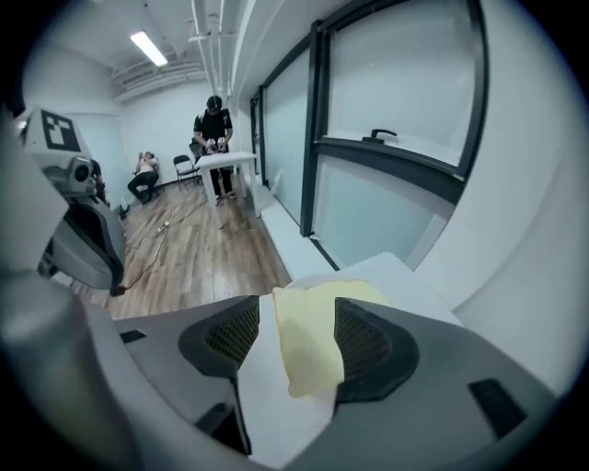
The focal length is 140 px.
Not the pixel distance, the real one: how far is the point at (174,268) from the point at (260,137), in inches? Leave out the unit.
87.6

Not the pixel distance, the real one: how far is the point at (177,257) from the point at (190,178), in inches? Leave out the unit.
134.9

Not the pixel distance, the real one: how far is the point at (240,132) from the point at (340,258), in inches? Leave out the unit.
126.5

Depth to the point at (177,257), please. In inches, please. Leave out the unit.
45.9

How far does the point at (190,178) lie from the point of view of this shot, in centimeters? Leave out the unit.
335.5

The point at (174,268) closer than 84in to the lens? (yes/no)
Yes.

